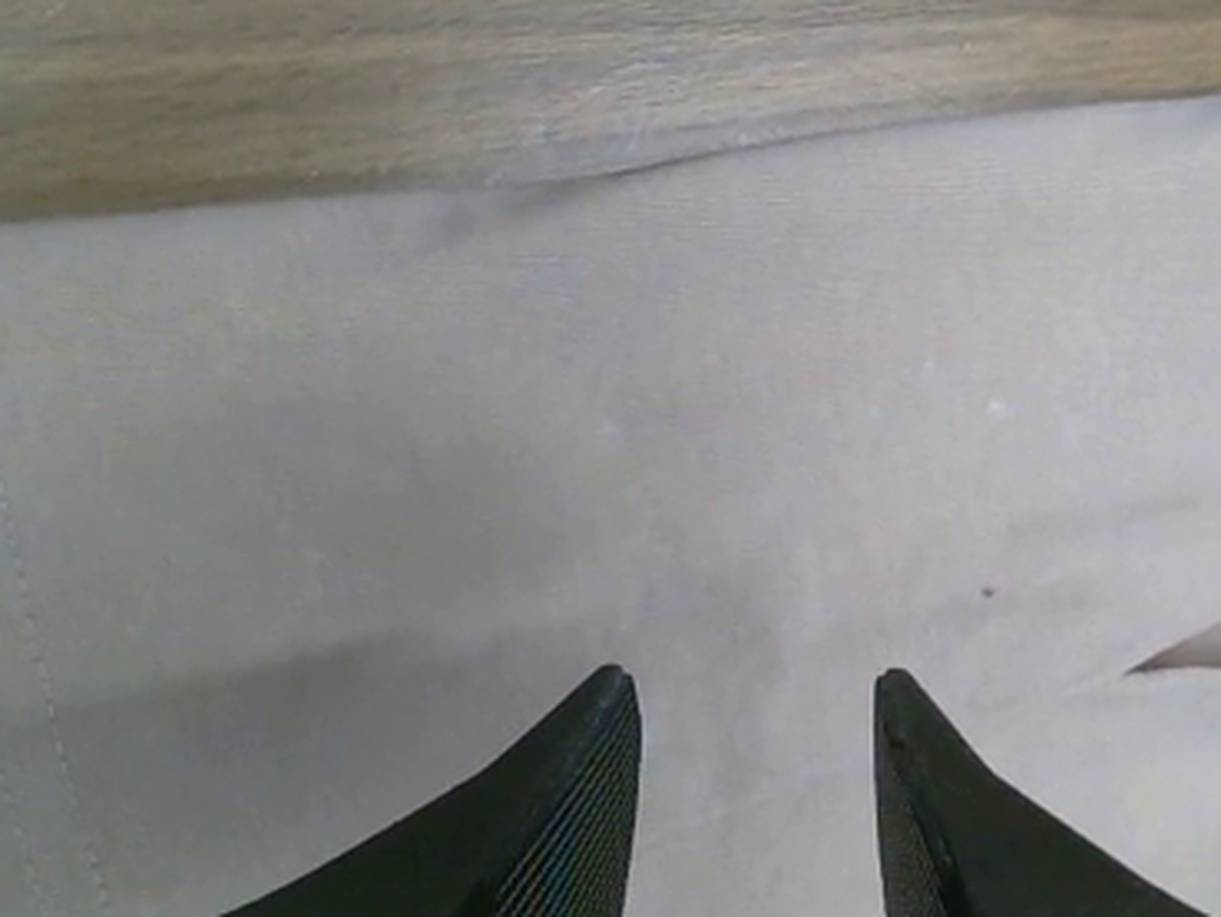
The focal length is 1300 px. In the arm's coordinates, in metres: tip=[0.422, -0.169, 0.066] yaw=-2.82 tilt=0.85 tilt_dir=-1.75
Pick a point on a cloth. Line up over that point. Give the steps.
Cloth: pixel (193, 534)
Where the gripper would land: (600, 612)
Error right in the picture ≈ -0.054 m
Error up in the picture ≈ 0.016 m
Picture right, in the arm's axes = (cos(yaw), sin(yaw)) = (cos(-2.82), sin(-2.82)) = (-0.949, -0.316)
Picture up, in the arm's axes = (-sin(yaw), cos(yaw)) = (0.316, -0.949)
Move = error right × picture right + error up × picture up = -0.054 × (-0.949, -0.316) + 0.016 × (0.316, -0.949) = (0.056, 0.002) m
Target = tip + move = (0.422, -0.169) + (0.056, 0.002) = (0.478, -0.167) m
Length of the move = √(0.056² + 0.002²) = 0.056 m
Already lined up (within 0.02 m)? 0.056 ≥ 0.02, so no
